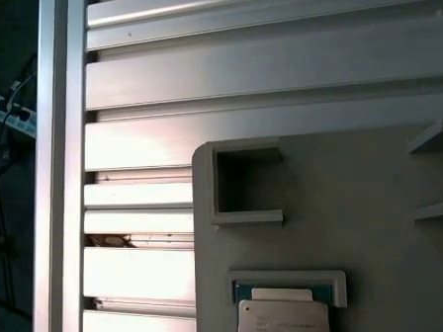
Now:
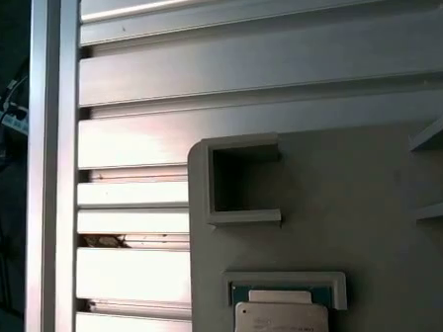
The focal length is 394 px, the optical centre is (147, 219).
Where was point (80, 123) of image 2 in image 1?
[87, 125]
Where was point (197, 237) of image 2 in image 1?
[201, 237]
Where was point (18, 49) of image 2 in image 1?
[21, 51]
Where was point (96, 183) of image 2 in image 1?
[102, 184]
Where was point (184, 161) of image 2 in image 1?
[189, 163]
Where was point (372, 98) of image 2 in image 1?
[372, 101]
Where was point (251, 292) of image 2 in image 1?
[254, 290]
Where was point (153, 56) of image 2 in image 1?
[158, 61]
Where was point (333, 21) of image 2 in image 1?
[334, 26]
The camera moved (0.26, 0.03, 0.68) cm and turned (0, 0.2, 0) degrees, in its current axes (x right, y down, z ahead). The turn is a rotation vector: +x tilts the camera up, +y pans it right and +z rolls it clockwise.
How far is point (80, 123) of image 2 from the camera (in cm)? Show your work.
In image 1: (87, 125)
Lens distortion: small
With the camera's turn undone = (87, 125) rotated by (0, -0.2, 0) degrees = (86, 125)
Shift in x = 86 − 80 = 6 px, too small to triangulate
Depth ≈ 27.1 cm
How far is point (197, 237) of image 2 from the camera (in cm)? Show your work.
In image 1: (201, 237)
Lens distortion: small
With the camera's turn undone = (201, 237) rotated by (0, -0.2, 0) degrees = (200, 237)
Shift in x = 200 − 197 = 3 px, too small to triangulate
Depth ≈ 22.7 cm
